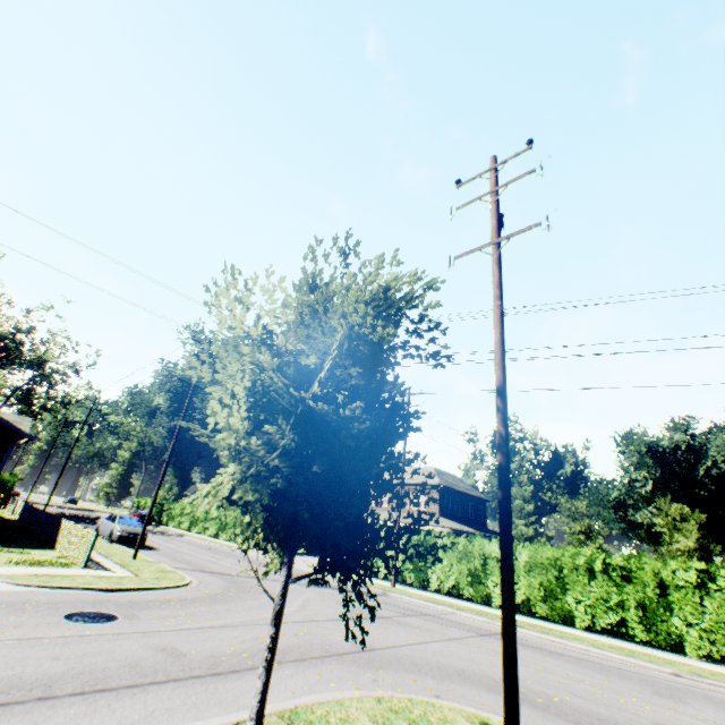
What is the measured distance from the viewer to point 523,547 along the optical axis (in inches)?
705

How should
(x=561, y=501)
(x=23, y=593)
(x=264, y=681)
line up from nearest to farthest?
(x=264, y=681), (x=23, y=593), (x=561, y=501)

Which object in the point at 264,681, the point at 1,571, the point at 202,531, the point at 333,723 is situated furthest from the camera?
the point at 202,531

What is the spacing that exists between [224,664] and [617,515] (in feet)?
226

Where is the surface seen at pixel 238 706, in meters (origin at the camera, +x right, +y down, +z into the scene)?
(-1.91, 5.30, 5.59)

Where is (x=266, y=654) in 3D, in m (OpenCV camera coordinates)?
(-1.17, 3.57, 4.43)

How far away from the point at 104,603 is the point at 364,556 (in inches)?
371

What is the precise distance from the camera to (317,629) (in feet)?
33.5

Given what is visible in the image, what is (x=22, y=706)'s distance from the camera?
4801 millimetres

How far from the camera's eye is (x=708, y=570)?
13.5m

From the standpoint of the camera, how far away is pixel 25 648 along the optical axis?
6.45m

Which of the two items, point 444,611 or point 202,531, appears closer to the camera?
point 444,611

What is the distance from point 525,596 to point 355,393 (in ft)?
58.4

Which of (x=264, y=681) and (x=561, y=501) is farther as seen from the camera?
(x=561, y=501)

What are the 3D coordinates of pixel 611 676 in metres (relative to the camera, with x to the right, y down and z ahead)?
(6.69, 8.46, 9.76)

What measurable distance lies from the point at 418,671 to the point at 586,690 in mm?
4018

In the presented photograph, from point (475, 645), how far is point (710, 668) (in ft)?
26.5

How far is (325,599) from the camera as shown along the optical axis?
14492 mm

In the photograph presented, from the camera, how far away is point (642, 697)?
8508 millimetres

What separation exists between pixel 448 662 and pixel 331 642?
2.93 m

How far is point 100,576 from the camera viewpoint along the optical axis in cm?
1255

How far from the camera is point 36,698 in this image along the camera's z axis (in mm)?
5023

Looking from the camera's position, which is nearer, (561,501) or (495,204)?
(495,204)
